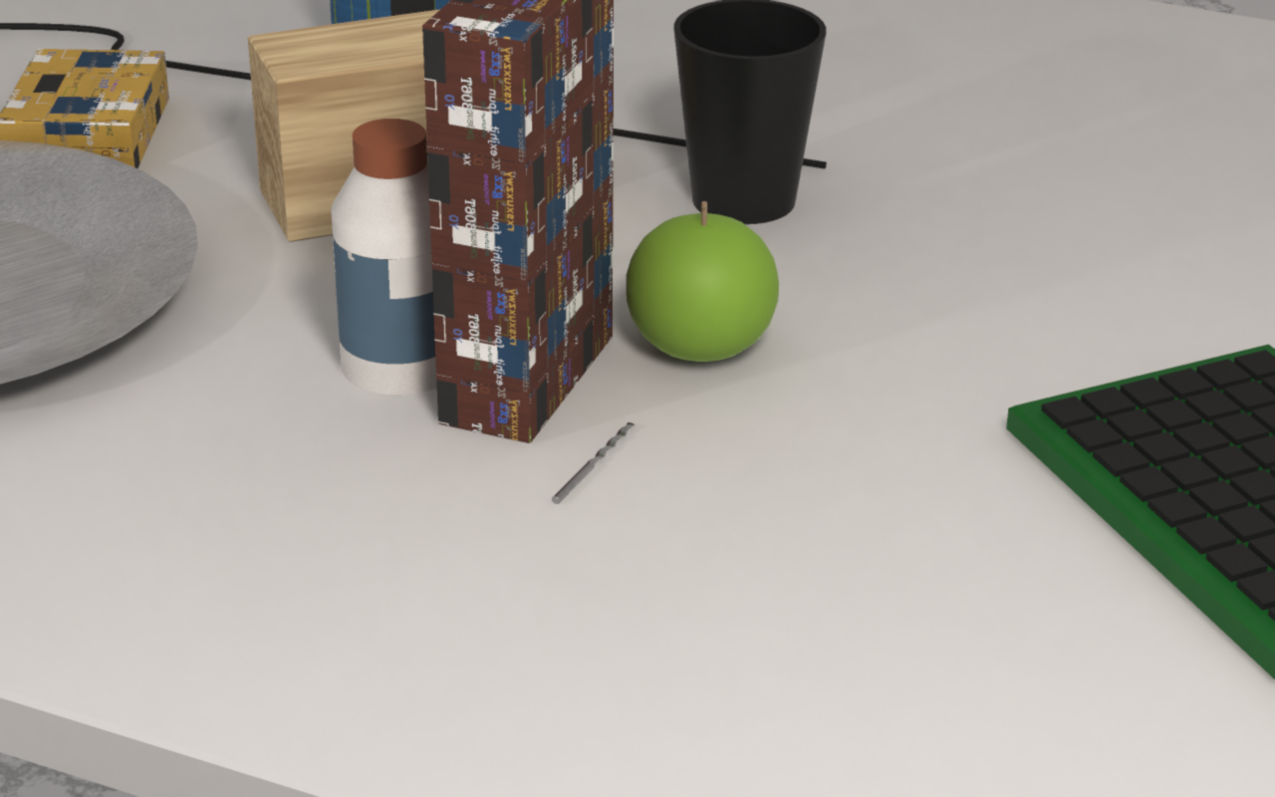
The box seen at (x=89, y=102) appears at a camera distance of 1.208 metres.
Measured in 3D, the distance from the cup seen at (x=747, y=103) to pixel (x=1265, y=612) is 0.367 metres.
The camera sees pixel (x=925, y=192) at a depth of 1.193 metres.
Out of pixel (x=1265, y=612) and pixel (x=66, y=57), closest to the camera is pixel (x=1265, y=612).
